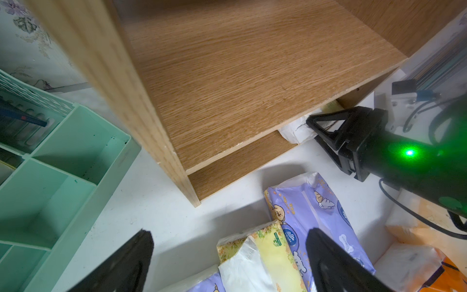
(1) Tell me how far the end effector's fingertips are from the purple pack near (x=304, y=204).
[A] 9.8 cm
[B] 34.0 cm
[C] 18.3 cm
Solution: C
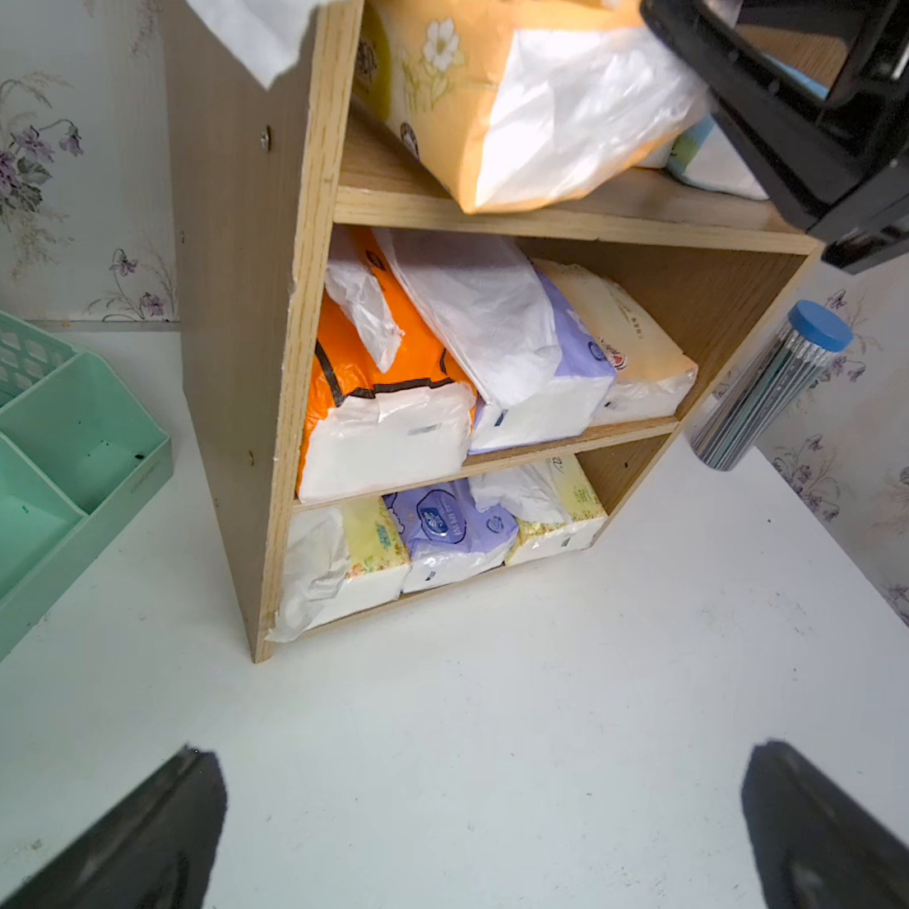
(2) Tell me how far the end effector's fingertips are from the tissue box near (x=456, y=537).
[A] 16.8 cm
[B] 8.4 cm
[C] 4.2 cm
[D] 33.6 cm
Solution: D
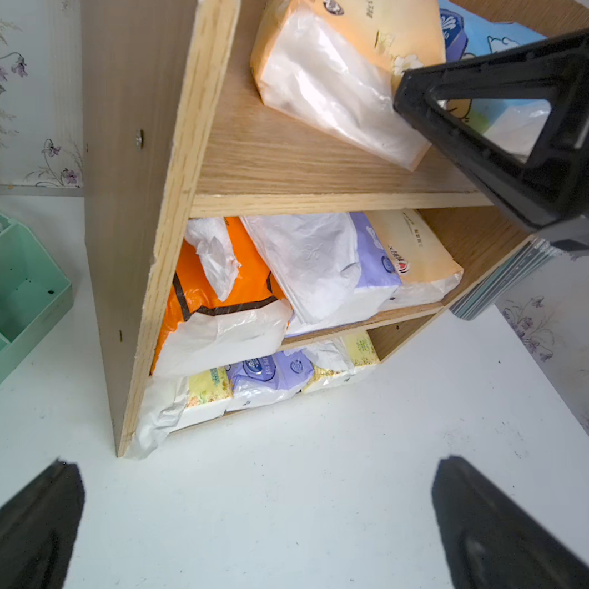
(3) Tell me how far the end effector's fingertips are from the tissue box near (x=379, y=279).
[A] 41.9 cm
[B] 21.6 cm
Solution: B
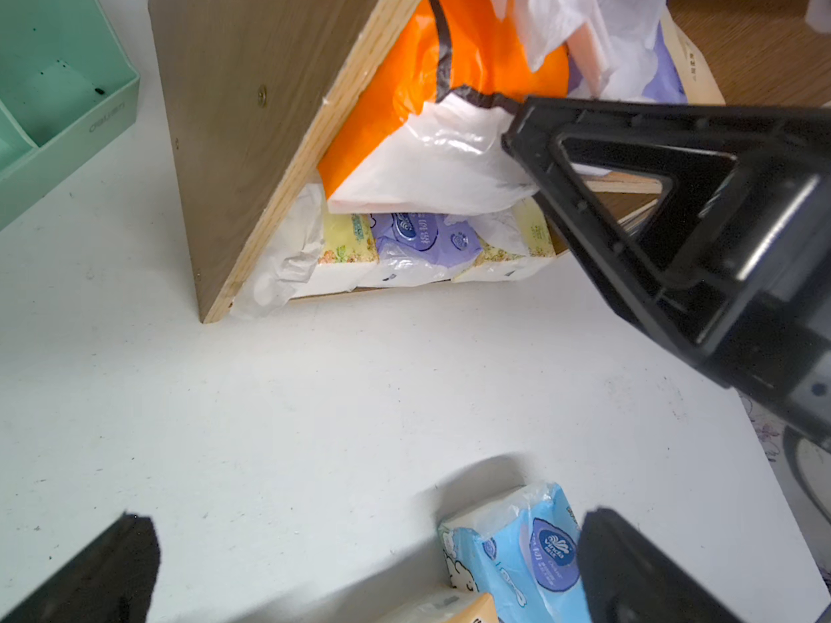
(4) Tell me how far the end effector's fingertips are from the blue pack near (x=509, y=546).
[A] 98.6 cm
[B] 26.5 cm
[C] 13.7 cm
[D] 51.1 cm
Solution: B
